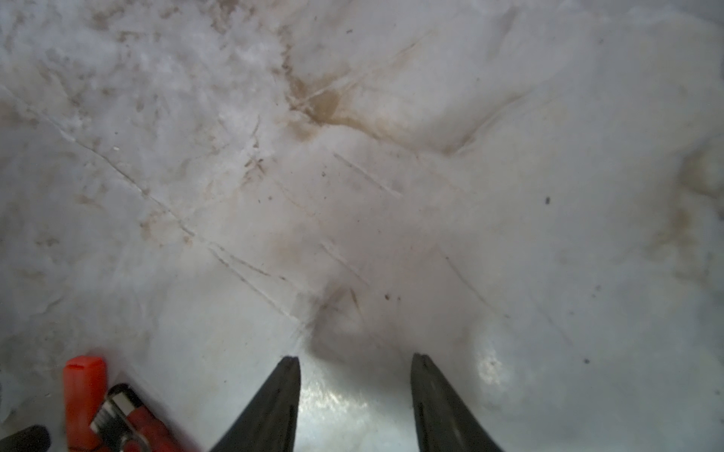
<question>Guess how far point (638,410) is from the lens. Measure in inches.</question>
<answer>approx. 3.3 inches</answer>
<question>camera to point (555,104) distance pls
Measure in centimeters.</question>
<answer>approx. 8.6 centimeters</answer>
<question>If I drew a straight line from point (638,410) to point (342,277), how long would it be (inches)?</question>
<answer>approx. 4.2 inches</answer>
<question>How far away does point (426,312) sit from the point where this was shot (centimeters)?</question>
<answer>approx. 9.6 centimeters</answer>
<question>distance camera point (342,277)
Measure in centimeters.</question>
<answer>approx. 10.2 centimeters</answer>
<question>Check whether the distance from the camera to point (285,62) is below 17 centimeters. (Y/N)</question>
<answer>Y</answer>
